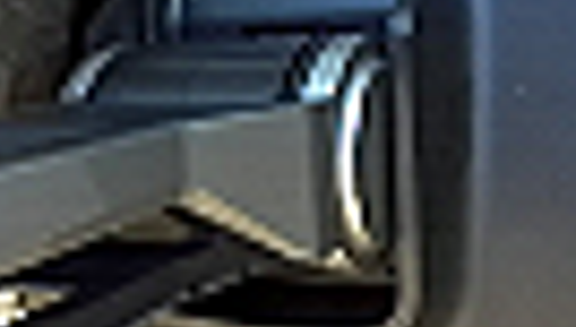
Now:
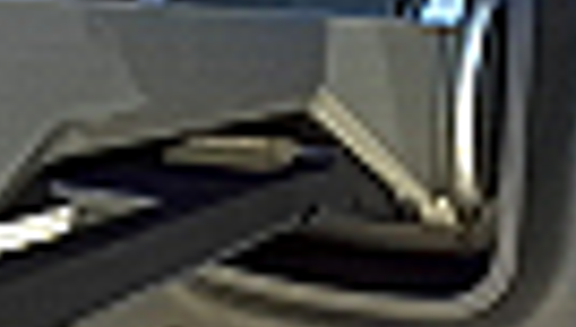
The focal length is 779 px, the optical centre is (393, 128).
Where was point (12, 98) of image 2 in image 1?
out of view
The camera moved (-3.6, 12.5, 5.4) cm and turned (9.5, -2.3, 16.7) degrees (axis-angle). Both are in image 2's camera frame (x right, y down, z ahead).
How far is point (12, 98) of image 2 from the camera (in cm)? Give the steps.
Same point in image 1: out of view, so can't triangulate
Depth ≈ 15.6 cm
